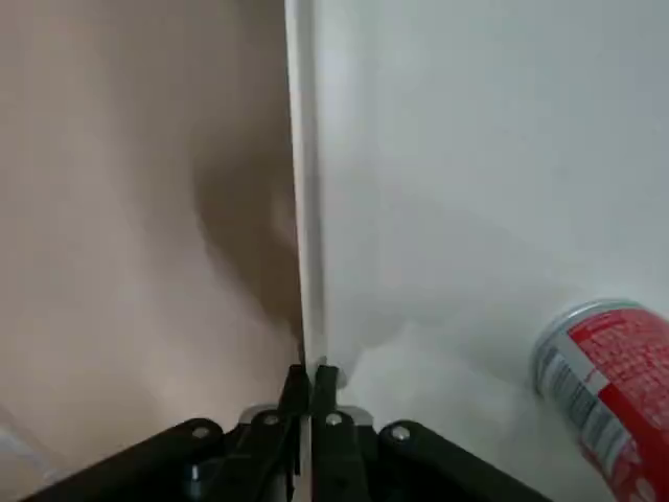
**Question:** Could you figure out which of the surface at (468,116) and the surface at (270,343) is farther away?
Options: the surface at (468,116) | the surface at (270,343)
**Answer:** the surface at (270,343)

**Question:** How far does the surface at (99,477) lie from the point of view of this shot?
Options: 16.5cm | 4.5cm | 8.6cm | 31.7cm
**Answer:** 8.6cm

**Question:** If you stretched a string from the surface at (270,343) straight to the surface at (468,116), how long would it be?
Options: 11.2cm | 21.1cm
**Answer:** 11.2cm

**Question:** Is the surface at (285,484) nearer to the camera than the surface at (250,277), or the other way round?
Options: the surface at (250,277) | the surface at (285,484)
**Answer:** the surface at (285,484)

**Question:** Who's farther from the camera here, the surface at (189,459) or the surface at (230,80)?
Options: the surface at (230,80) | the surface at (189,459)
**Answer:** the surface at (230,80)

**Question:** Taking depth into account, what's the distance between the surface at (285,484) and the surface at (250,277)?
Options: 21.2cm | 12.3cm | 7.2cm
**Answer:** 7.2cm

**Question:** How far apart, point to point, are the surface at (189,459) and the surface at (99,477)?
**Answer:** 1.9cm.

